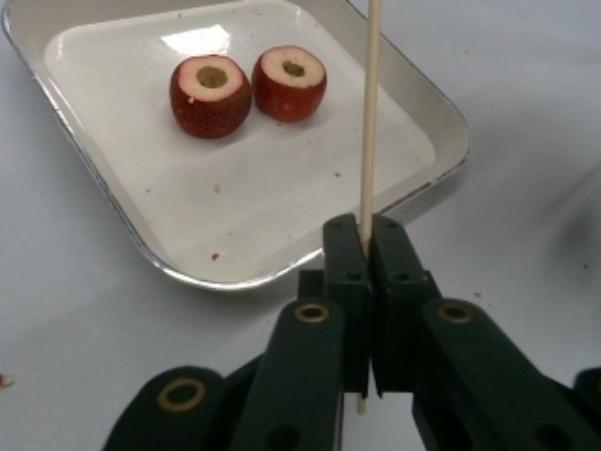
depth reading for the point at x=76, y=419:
10.7 cm.
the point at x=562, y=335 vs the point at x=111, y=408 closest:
The point at x=111, y=408.
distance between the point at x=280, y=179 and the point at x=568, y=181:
16.0 cm.
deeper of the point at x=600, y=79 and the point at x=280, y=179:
The point at x=600, y=79.
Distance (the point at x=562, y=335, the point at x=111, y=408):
16.3 cm.
